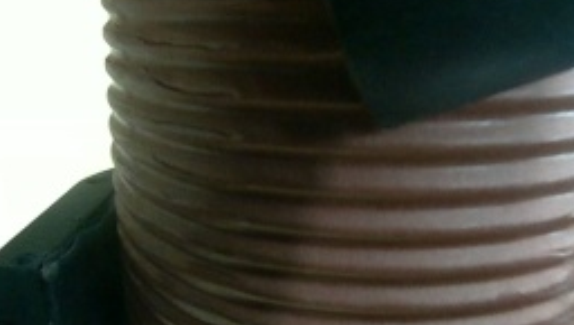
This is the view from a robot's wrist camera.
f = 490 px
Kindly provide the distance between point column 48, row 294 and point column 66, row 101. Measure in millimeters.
Straight line: 202 mm.
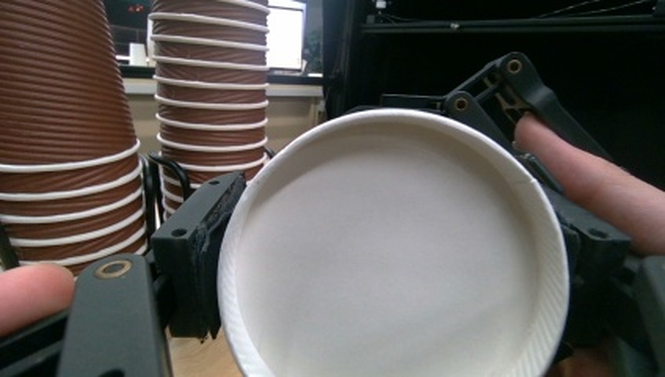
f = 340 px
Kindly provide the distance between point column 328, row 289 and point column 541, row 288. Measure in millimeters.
Straight line: 48 mm.
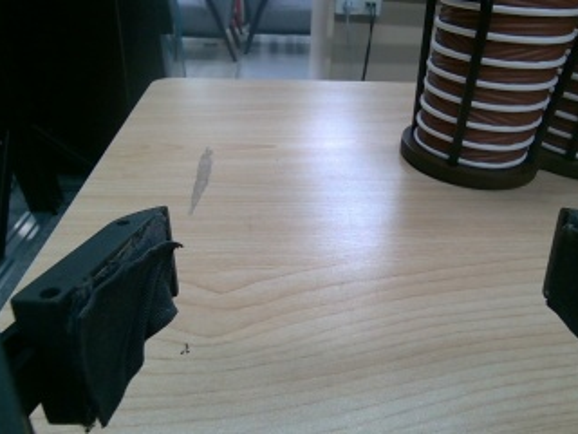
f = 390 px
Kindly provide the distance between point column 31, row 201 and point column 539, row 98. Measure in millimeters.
Straight line: 1424 mm.
